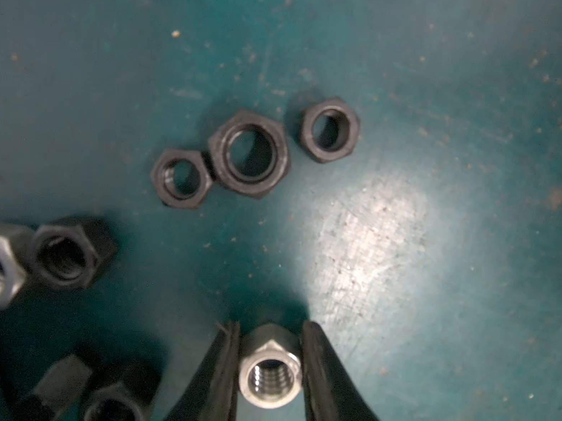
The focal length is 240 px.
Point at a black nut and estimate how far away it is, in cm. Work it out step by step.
Pixel: (334, 109)
Edge pixels: (300, 143), (359, 118)
Apparent span = sqrt((359 - 300)^2 + (143 - 118)^2) = 64 px
Physical span ≈ 1.9 cm
Depth = focal length * physical span / apparent span = 240 * 1.9 / 64 = 7.1 cm
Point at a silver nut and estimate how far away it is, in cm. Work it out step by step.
Pixel: (179, 199)
Edge pixels: (150, 175), (212, 181)
Apparent span = sqrt((212 - 150)^2 + (181 - 175)^2) = 62 px
Physical span ≈ 1.9 cm
Depth = focal length * physical span / apparent span = 240 * 1.9 / 62 = 7.4 cm
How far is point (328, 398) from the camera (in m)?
0.062
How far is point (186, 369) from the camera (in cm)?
9.5
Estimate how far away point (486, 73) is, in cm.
8.2
